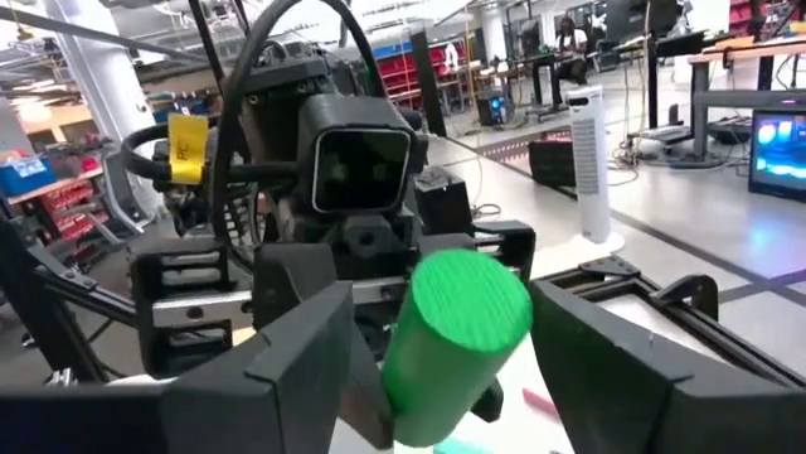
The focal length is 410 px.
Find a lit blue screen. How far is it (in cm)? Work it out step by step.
Position in the image: (778, 150)
Edge pixels: (778, 114), (778, 184)
Size in pixels = 184 − 114 = 70 px
Physical size ≈ 42.5 cm
Depth = focal length × physical size ÷ size in pixels = 410 × 42.5 ÷ 70 = 248.9 cm
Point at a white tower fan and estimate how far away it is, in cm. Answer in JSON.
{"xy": [590, 164], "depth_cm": 236.5}
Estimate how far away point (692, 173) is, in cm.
313.6
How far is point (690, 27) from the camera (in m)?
3.37
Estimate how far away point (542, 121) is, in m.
4.93
